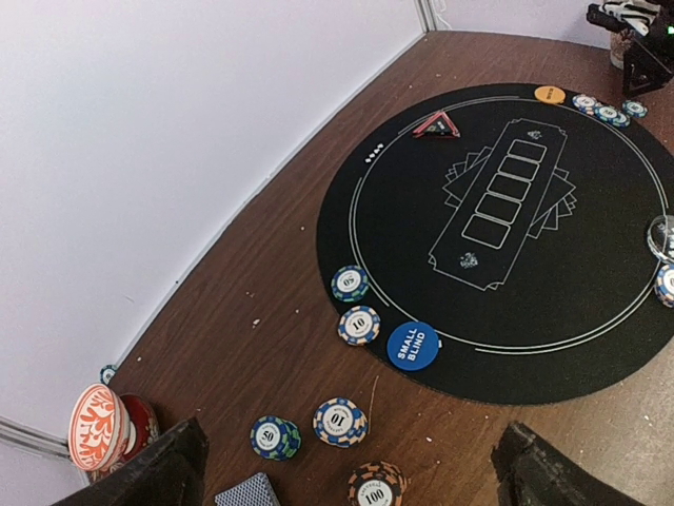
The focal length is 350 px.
how far the teal poker chip at [350, 284] from gripper fingers
(Unit: mm) A rough figure will do. Say it as you would aloud.

Two hundred eighty-two millimetres

Please say if the blue button is on the left or right of the tool.

Right

Does the TCP fall short of the blue button after 320 millimetres along its heading? True or false?

False

